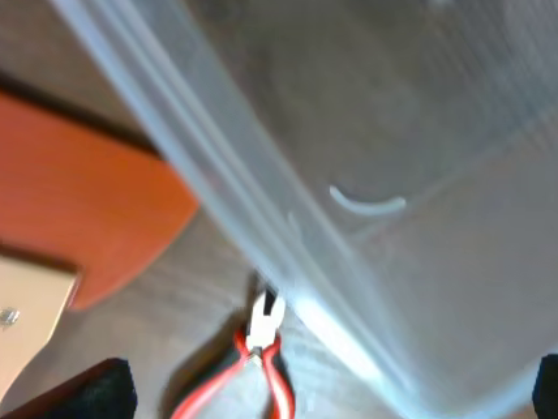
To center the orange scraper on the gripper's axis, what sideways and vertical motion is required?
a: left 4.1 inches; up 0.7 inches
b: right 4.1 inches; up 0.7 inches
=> a
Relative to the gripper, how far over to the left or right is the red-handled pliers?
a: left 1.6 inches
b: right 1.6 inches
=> a
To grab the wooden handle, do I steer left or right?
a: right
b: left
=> b
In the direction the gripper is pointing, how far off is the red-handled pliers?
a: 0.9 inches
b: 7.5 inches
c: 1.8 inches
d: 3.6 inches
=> d
